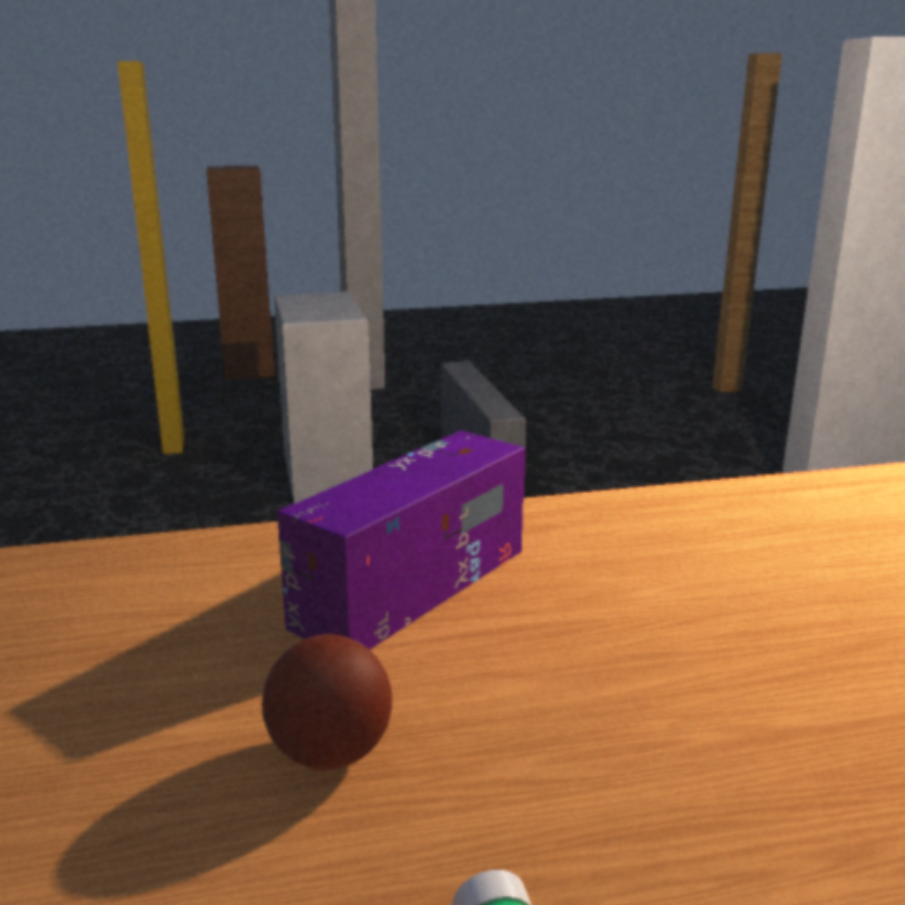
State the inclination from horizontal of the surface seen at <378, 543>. About 90 degrees
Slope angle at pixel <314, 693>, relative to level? About 48 degrees
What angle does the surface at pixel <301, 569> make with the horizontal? About 90 degrees
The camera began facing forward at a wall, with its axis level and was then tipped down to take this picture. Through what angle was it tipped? About 21 degrees
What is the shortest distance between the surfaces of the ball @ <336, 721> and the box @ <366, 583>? About 5.0 cm
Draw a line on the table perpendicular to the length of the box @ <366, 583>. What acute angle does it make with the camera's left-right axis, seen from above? About 38 degrees
